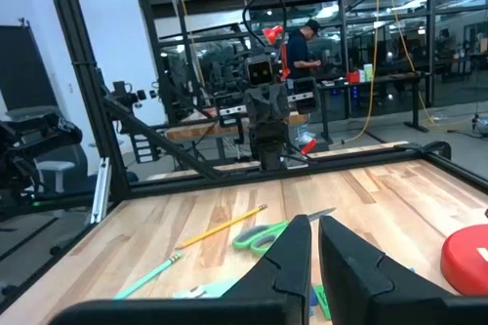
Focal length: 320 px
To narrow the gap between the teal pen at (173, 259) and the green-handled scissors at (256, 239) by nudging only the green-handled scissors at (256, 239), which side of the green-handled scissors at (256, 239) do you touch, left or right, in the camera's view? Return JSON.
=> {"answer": "right"}
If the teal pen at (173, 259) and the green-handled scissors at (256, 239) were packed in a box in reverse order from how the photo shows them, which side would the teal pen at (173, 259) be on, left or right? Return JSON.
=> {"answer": "right"}
